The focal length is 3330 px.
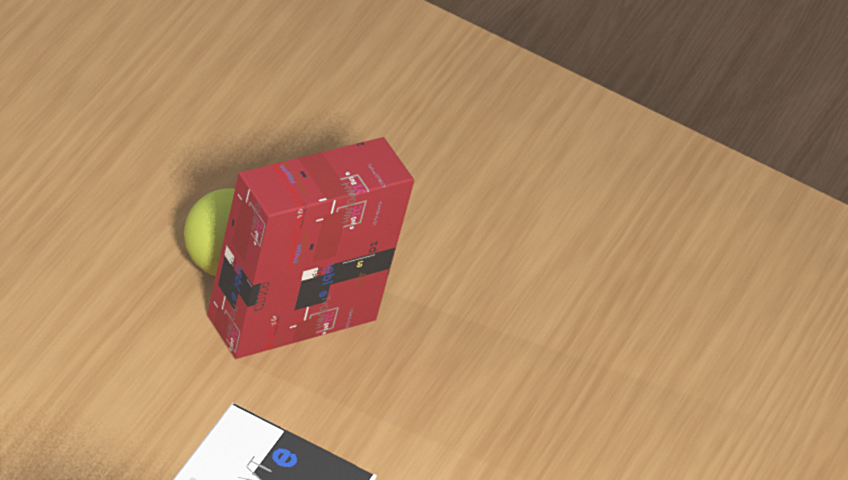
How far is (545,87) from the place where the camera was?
161.6 cm

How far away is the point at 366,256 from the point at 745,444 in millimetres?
190

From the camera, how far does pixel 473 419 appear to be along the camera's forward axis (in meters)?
1.454

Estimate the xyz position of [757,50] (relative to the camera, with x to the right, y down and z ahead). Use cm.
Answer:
(31.1, -17.7, 310.7)

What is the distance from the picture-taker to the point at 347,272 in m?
1.445

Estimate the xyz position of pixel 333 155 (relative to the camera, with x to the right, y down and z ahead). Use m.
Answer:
(-0.039, -0.036, 1.421)

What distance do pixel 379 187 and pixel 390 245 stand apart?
4.2 centimetres

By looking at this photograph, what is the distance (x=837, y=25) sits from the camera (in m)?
3.156

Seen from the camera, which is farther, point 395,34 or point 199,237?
point 395,34

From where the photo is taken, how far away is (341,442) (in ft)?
4.689

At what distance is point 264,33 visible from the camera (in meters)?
1.604

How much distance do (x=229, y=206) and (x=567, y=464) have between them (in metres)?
0.186

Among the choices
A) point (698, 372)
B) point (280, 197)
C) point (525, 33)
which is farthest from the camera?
point (525, 33)

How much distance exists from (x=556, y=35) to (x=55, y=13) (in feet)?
4.962

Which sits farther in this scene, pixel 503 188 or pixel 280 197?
pixel 503 188

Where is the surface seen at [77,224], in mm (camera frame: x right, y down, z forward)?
(-155, -7, 1489)

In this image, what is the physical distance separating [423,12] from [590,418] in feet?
0.871

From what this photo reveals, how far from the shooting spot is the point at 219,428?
115.1cm

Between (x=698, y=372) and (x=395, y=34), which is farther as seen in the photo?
(x=395, y=34)

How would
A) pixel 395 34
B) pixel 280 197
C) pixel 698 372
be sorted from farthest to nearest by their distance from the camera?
pixel 395 34
pixel 698 372
pixel 280 197

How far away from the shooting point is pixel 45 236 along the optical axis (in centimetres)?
148.0

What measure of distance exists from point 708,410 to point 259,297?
21.2 centimetres

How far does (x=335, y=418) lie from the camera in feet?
4.718
